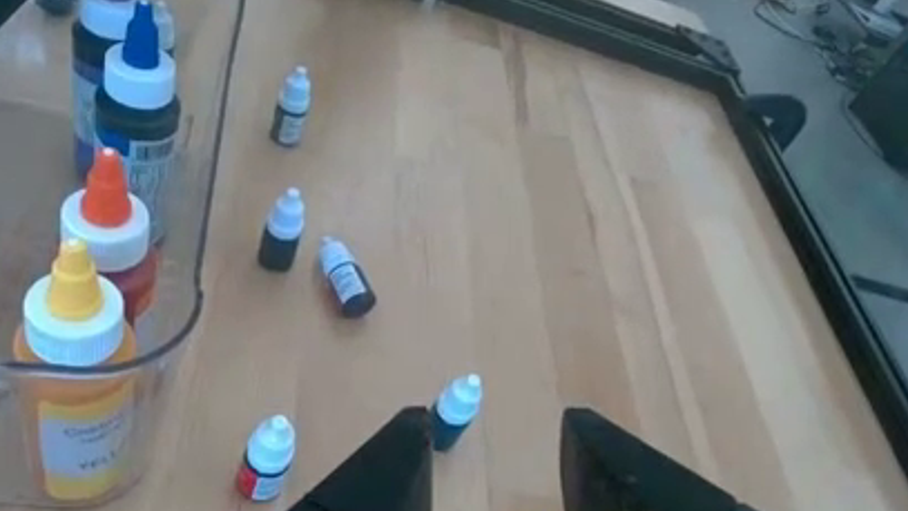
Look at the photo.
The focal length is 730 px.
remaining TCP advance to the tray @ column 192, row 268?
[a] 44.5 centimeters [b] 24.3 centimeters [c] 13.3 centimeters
[b] 24.3 centimeters

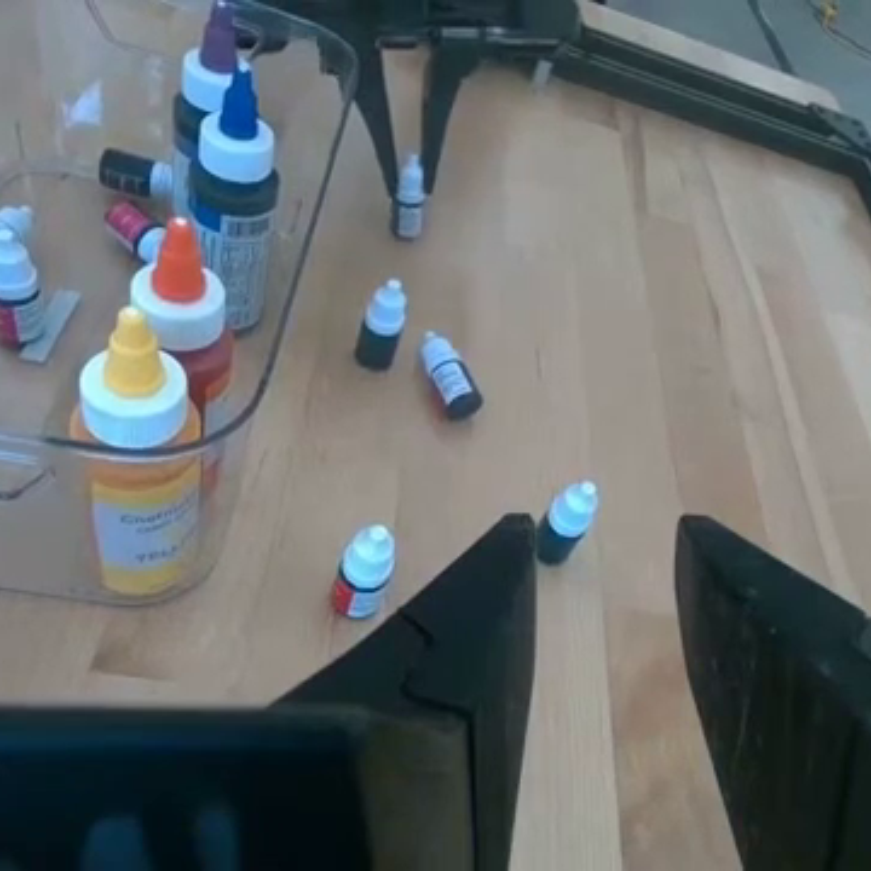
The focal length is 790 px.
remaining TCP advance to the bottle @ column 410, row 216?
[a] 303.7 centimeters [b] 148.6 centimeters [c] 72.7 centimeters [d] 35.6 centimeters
[d] 35.6 centimeters

